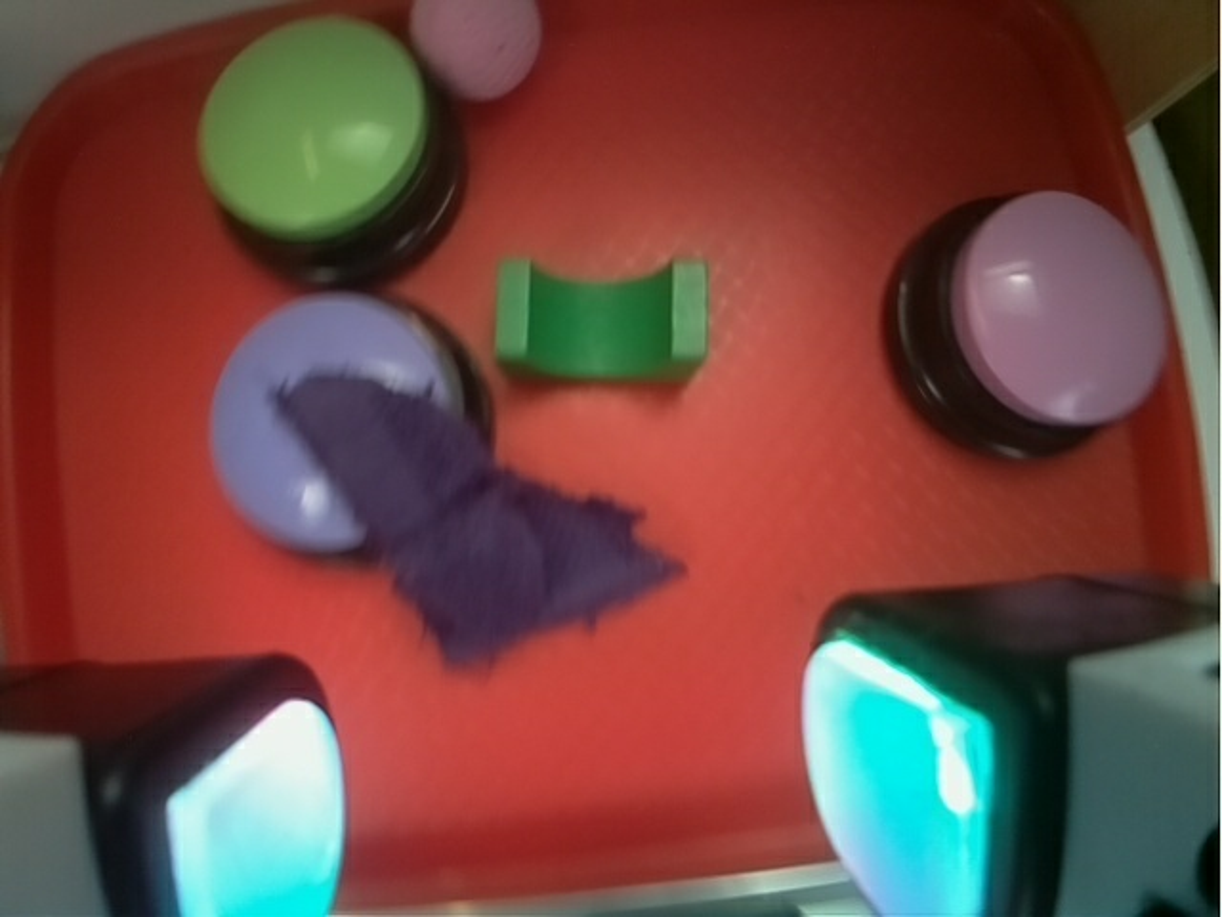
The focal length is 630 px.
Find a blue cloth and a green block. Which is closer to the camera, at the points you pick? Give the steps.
Blue cloth: at (478, 528), depth ≈ 15.9 cm
Green block: at (600, 319), depth ≈ 19.8 cm
Comparison: 15.9 < 19.8
Closer to the camera: blue cloth
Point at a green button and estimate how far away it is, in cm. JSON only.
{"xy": [310, 128], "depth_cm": 18.3}
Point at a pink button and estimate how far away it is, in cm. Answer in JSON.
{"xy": [1054, 304], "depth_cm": 17.2}
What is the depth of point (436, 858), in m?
0.192
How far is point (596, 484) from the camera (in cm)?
20.5
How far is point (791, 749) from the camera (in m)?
0.196
